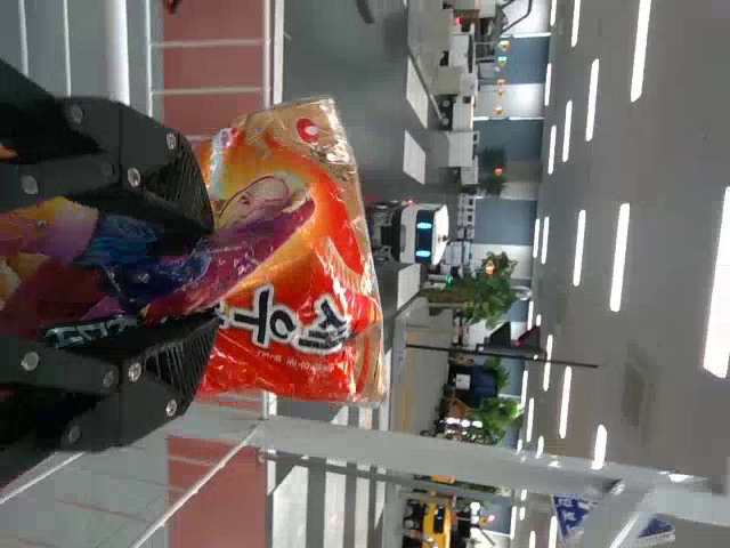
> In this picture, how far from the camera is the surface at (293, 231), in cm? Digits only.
16.1
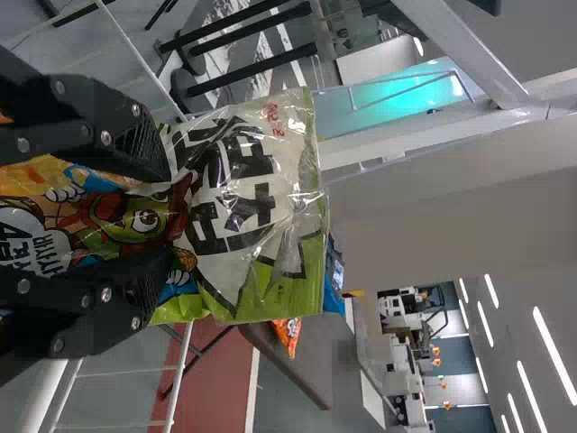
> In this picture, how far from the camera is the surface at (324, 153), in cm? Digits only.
24.3
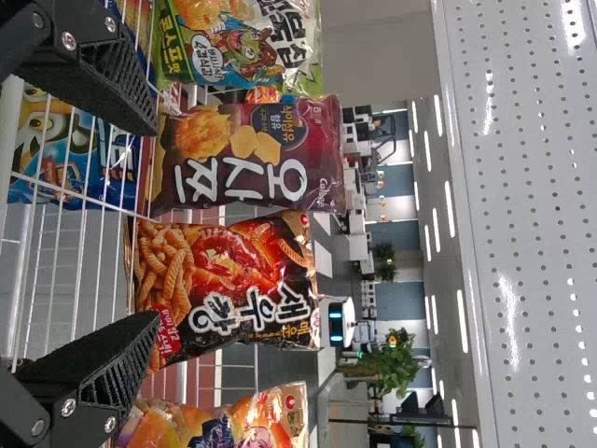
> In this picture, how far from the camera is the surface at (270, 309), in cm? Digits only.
39.8
